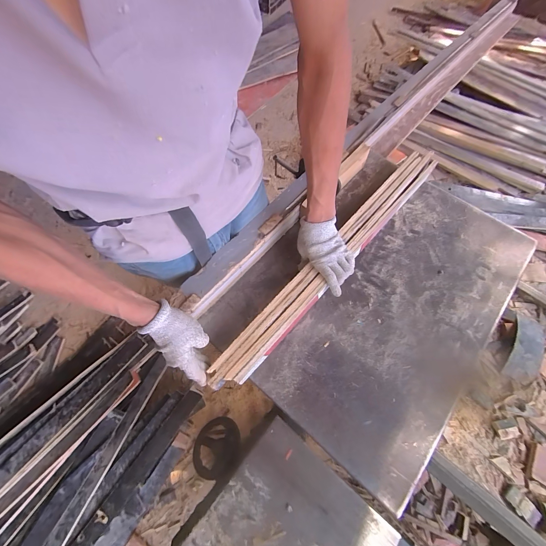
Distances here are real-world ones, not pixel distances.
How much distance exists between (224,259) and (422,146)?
1836 millimetres

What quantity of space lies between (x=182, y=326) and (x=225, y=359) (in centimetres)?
12.2

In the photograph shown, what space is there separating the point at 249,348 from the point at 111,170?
35.5cm

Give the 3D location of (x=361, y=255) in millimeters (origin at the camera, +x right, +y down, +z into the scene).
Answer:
(226, -41, 641)

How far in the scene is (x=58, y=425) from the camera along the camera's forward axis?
0.961 metres

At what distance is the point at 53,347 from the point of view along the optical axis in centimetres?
125.2

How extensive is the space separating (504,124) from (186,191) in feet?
8.127

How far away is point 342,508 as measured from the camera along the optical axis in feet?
1.337

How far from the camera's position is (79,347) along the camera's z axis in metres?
1.253

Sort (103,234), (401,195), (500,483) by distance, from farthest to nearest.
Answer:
(401,195)
(500,483)
(103,234)

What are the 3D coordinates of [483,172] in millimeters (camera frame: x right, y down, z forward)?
(1395, -657, 1664)

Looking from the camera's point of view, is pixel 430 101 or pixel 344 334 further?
pixel 430 101

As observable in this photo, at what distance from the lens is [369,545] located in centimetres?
38.6

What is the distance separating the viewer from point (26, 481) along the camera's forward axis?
2.976ft

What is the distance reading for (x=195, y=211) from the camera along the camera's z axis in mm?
407

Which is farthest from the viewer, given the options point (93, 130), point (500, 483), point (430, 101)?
point (430, 101)

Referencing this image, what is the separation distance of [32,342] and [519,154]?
308.6 centimetres

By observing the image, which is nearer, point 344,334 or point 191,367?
point 191,367

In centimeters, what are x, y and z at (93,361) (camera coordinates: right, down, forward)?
(-78.9, 39.2, 113.1)

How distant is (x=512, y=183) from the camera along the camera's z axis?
1.665 m

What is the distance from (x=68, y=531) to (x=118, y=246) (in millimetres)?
1132

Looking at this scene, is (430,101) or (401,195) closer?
(401,195)

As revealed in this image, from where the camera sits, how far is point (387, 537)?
393 mm
